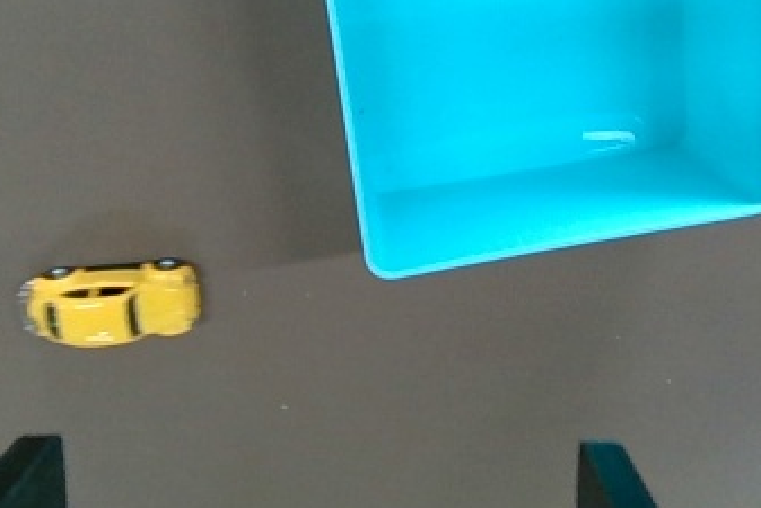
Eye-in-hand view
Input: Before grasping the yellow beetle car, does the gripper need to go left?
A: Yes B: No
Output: A: Yes
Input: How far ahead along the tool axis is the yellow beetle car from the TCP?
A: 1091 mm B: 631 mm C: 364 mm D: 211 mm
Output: C: 364 mm
